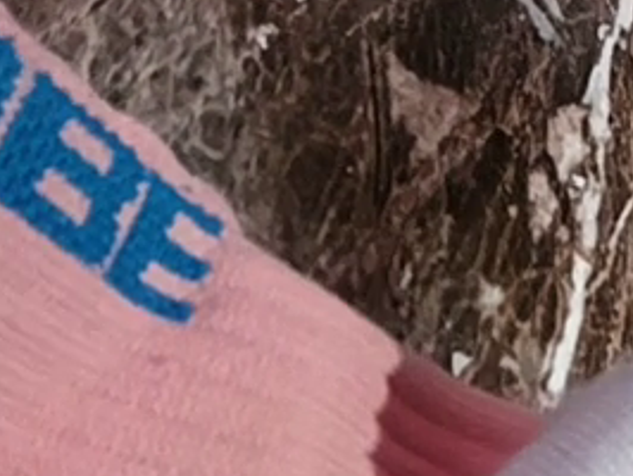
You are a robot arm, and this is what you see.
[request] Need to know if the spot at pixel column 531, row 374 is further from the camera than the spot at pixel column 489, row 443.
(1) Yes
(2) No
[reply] 1
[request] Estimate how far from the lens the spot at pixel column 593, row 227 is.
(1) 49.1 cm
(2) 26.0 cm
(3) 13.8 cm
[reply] 3
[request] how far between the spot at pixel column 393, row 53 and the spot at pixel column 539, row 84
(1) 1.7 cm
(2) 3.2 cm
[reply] 2
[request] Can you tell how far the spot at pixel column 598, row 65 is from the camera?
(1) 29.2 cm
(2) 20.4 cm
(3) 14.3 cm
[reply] 3
